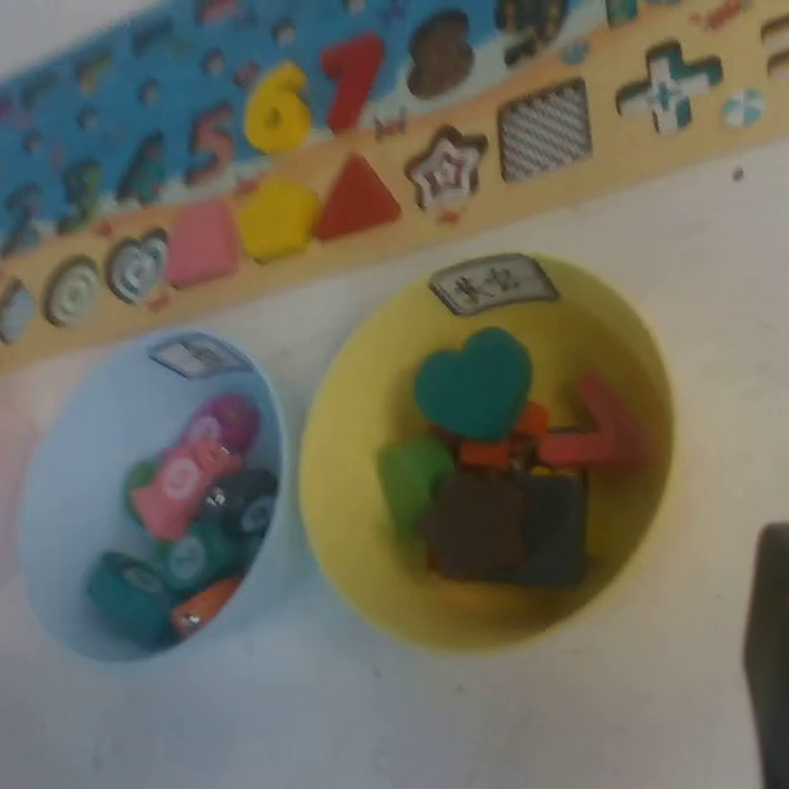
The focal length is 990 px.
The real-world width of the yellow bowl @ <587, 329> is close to 125 mm.
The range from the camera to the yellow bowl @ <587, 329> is 328 mm.
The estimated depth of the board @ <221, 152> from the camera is 471 mm.
